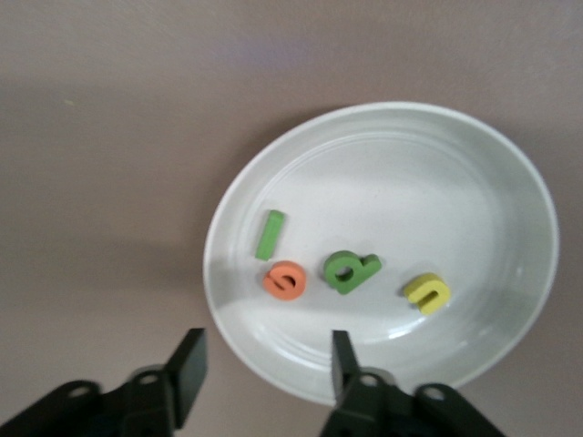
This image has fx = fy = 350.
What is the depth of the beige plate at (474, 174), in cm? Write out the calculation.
Real size ~ 19.3 cm
Edge pixels: (203, 276), (557, 224)
Apparent size = sqrt((557 - 203)**2 + (276 - 224)**2) = 358 px
Distance from the camera = focal length * real size / apparent size = 350 * 19.3 / 358 = 18.9 cm
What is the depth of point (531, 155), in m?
0.20
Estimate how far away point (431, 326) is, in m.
0.24
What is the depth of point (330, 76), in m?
0.18
